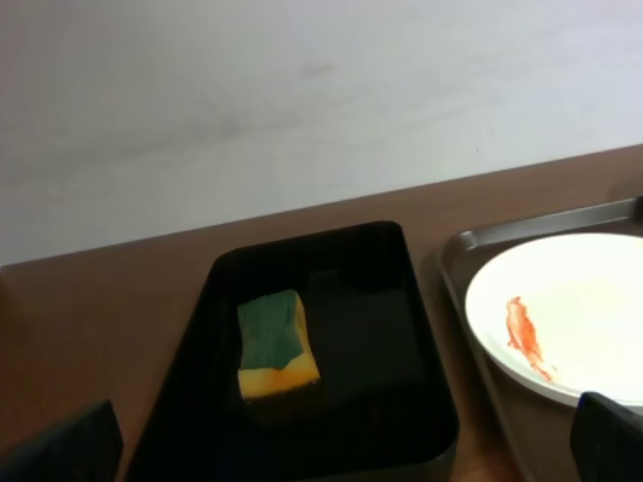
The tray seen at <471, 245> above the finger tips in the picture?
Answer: yes
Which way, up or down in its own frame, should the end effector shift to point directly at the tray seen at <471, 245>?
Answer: down
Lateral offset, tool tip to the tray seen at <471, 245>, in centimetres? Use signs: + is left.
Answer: -12.0
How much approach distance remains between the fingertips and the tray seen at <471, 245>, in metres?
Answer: 0.344
